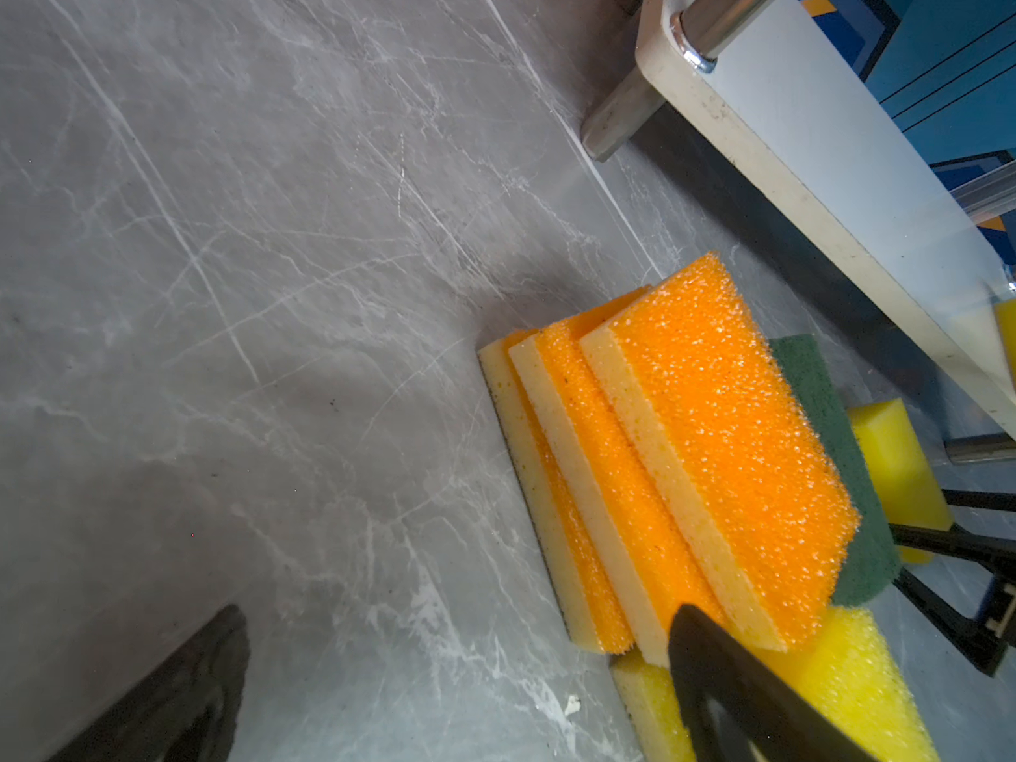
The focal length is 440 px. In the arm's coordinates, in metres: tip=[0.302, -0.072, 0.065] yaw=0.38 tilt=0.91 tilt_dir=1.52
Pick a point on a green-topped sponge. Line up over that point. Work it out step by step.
Green-topped sponge: pixel (873, 562)
Going straight down, the gripper lands at: (374, 607)
Offset right in the picture ≈ 0.211 m
Offset up in the picture ≈ 0.010 m
Picture right, in the arm's axes = (cos(yaw), sin(yaw)) = (cos(0.38), sin(0.38)) = (0.929, 0.371)
Picture up, in the arm's axes = (-sin(yaw), cos(yaw)) = (-0.371, 0.929)
Move = offset right × picture right + offset up × picture up = 0.211 × (0.929, 0.371) + 0.010 × (-0.371, 0.929) = (0.192, 0.088) m
New position = tip + move = (0.302, -0.072) + (0.192, 0.088) = (0.494, 0.016) m
Length of the move = √(0.192² + 0.088²) = 0.211 m
Lined up to begin with (within 0.02 m)? 0.211 ≥ 0.02, so no
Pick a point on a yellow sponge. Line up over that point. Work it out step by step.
Yellow sponge: pixel (907, 489)
Going straight down, the gripper lands at: (374, 607)
Offset right in the picture ≈ 0.330 m
Offset up in the picture ≈ 0.047 m
Picture right, in the arm's axes = (cos(yaw), sin(yaw)) = (cos(0.38), sin(0.38)) = (0.929, 0.371)
Picture up, in the arm's axes = (-sin(yaw), cos(yaw)) = (-0.371, 0.929)
Move = offset right × picture right + offset up × picture up = 0.330 × (0.929, 0.371) + 0.047 × (-0.371, 0.929) = (0.289, 0.166) m
New position = tip + move = (0.302, -0.072) + (0.289, 0.166) = (0.591, 0.094) m
Length of the move = √(0.289² + 0.166²) = 0.333 m
Lined up to begin with (within 0.02 m)? 0.333 ≥ 0.02, so no
